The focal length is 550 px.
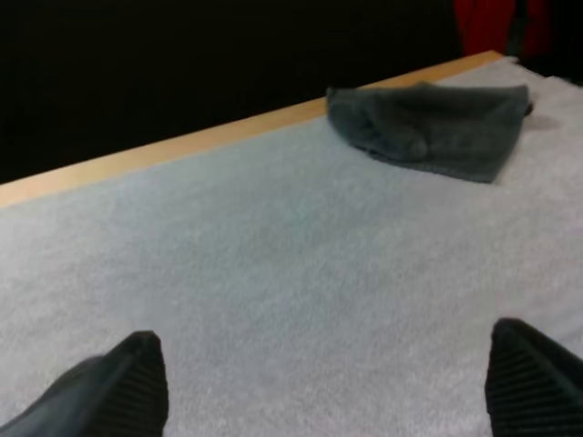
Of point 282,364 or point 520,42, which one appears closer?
point 282,364

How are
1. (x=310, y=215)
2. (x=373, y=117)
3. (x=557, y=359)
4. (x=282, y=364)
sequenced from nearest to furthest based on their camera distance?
1. (x=557, y=359)
2. (x=282, y=364)
3. (x=310, y=215)
4. (x=373, y=117)

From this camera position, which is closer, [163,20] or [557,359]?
[557,359]

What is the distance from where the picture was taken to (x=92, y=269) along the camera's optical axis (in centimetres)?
53.8

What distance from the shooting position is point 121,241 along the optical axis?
0.567 metres

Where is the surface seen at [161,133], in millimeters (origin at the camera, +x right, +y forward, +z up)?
(-271, 1070, 183)

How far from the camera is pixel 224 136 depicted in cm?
72.5

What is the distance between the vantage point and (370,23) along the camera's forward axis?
1.117m

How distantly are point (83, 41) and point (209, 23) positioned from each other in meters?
0.217

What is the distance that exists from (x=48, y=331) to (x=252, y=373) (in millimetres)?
186

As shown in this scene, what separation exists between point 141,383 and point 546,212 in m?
0.546

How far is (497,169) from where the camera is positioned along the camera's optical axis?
24.58 inches

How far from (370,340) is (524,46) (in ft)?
3.131

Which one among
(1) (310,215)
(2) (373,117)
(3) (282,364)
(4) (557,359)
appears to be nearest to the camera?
(4) (557,359)

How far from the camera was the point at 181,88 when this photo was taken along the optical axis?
1.039 m

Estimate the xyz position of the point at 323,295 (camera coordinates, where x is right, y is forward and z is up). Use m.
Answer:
(0.018, 0.492, -0.059)

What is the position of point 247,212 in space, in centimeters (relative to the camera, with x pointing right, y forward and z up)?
(-6.0, 59.4, 1.7)

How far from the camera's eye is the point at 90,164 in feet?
2.261

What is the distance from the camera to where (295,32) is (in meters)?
1.067

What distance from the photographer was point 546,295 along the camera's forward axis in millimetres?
477

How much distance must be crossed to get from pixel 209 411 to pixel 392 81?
57.9 cm

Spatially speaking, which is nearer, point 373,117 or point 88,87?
point 373,117

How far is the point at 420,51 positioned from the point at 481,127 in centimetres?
56.9
